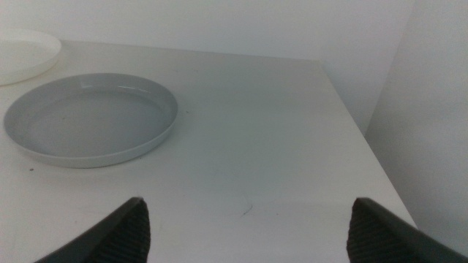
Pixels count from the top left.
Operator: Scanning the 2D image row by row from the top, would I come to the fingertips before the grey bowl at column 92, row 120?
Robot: No.
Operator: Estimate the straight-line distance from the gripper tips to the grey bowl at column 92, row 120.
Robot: 13.2 in.
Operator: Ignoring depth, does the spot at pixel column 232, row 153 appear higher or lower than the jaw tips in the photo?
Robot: Higher.
